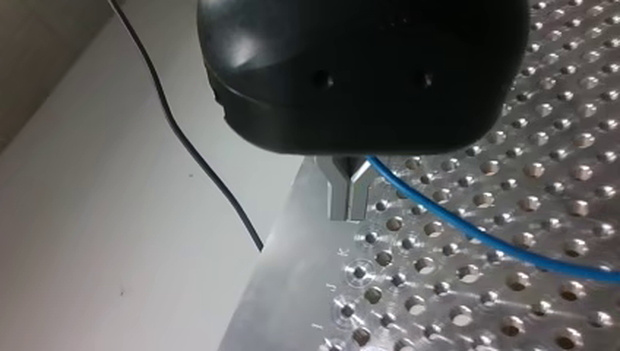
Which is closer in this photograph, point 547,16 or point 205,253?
point 547,16

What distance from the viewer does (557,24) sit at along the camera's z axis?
0.27 meters

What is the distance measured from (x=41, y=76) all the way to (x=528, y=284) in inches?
92.85

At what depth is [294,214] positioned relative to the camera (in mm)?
260

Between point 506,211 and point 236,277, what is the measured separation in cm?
94.4

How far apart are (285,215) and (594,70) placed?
0.19 meters

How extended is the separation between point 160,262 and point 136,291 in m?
0.09

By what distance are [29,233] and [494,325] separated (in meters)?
1.70

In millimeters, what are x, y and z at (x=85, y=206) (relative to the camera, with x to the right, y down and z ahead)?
(-765, 59, 1487)

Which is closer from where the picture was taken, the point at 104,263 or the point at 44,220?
the point at 104,263

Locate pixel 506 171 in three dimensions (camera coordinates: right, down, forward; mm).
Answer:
(96, -9, 224)

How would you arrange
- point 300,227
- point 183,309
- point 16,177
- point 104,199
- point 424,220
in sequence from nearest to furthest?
point 424,220 → point 300,227 → point 183,309 → point 104,199 → point 16,177

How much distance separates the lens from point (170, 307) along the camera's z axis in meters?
1.11

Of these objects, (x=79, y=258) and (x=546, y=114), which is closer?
(x=546, y=114)

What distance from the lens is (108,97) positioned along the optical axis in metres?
1.86

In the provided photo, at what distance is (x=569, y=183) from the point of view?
0.684 feet

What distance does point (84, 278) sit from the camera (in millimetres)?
1291

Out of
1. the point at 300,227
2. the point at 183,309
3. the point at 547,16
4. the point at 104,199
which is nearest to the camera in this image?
the point at 300,227

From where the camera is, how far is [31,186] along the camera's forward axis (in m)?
1.70

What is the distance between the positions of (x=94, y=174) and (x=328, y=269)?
1.56 meters

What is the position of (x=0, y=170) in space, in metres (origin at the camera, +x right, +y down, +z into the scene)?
(-1.320, -0.080, 1.868)

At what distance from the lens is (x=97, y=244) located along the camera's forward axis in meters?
1.35

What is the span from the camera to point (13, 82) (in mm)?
1953
